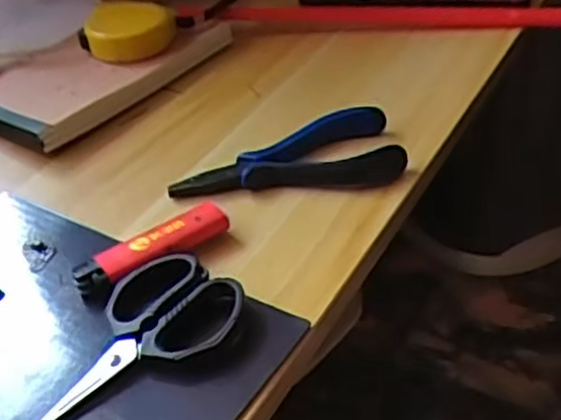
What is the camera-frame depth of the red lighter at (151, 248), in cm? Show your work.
Opposite edges: (75, 285), (224, 212)
Actual span across the view ≈ 7.8 cm
Span in pixels = √((224 − 75)² + (285 − 212)²) = 166 px
Focal length ≈ 710 px
Depth = focal length × actual span ÷ span in pixels = 710 × 7.8 ÷ 166 = 33.4 cm
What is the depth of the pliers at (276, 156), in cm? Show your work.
Opposite edges: (168, 186), (402, 173)
Actual span across the view ≈ 12.6 cm
Span in pixels = √((402 − 168)² + (186 − 173)²) = 234 px
Depth = focal length × actual span ÷ span in pixels = 710 × 12.6 ÷ 234 = 38.2 cm
